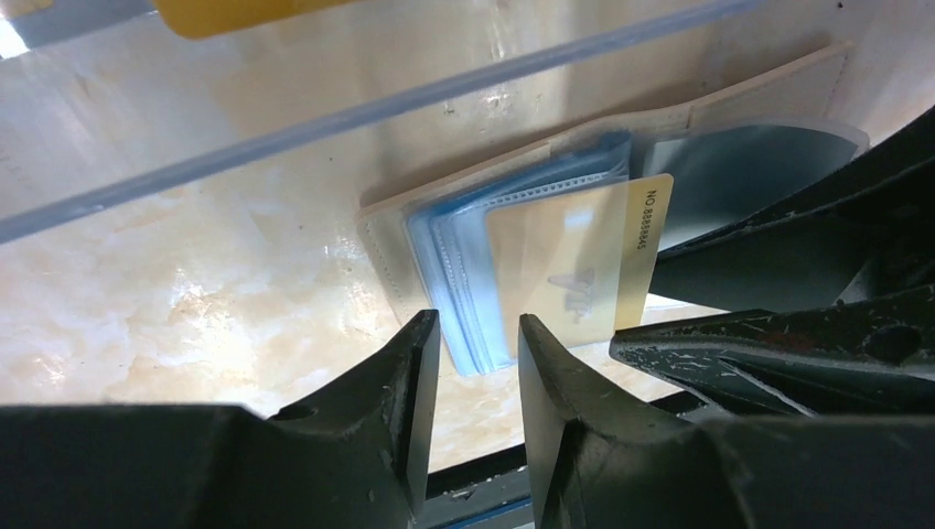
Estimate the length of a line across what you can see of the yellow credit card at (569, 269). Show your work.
Actual size: about 5.2 cm
Edges: (498, 283), (655, 253)
Apparent size = sqrt((655 - 498)^2 + (283 - 253)^2) = 160 px
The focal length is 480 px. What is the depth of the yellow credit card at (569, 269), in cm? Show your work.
Distance = focal length * actual size / apparent size = 480 * 5.2 / 160 = 15.6 cm
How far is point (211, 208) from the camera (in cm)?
11.9
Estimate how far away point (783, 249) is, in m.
0.138
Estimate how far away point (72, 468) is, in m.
0.031
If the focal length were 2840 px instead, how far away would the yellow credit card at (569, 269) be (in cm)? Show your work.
Distance = focal length * actual size / apparent size = 2840 * 5.2 / 160 = 92.3 cm
